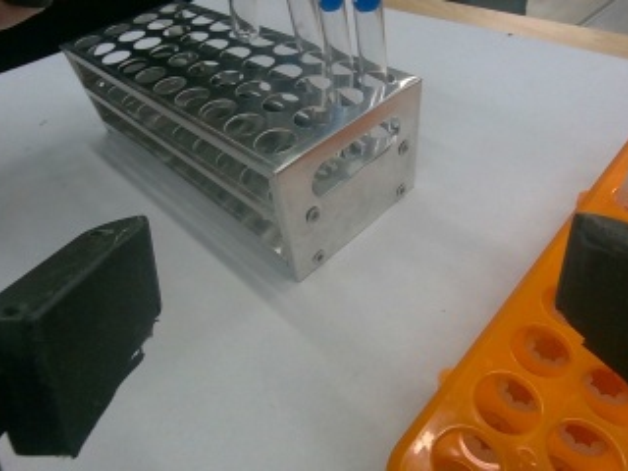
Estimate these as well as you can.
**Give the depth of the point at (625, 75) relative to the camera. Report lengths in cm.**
33.0

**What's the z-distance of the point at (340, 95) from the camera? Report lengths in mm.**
213

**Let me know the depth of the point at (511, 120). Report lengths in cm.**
30.6

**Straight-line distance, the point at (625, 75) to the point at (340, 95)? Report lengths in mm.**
269

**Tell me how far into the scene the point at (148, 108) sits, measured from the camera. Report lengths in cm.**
26.4

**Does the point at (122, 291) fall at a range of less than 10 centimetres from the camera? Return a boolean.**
true

